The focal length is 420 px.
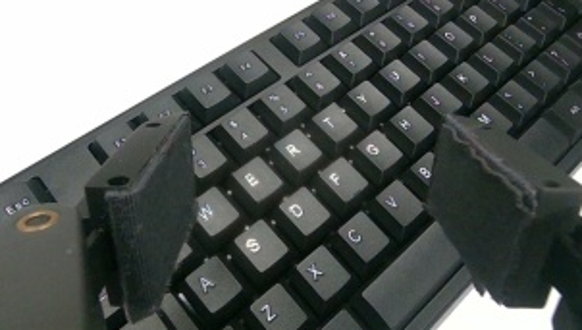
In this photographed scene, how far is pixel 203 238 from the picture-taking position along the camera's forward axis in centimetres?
13.3

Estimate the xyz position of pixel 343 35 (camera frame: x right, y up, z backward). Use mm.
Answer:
(23, 56, -185)

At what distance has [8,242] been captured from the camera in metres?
0.07

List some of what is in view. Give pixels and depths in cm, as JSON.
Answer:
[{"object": "letter keys", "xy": [301, 157], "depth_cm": 14.9}]

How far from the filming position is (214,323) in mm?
123

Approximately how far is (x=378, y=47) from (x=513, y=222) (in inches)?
4.62

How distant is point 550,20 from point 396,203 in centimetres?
13.4

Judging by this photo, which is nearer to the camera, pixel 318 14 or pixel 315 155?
pixel 315 155

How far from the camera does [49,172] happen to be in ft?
0.46

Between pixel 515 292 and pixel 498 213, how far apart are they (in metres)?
0.02

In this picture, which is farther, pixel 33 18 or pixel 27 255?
pixel 33 18

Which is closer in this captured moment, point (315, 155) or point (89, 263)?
point (89, 263)

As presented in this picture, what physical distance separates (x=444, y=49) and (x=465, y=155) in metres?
0.11

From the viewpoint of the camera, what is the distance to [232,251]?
13.3 cm

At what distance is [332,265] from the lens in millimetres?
132

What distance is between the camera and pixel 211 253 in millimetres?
133

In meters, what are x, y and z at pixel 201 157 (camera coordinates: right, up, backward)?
(-0.031, 0.003, -0.145)

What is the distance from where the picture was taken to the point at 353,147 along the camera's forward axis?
0.522 feet
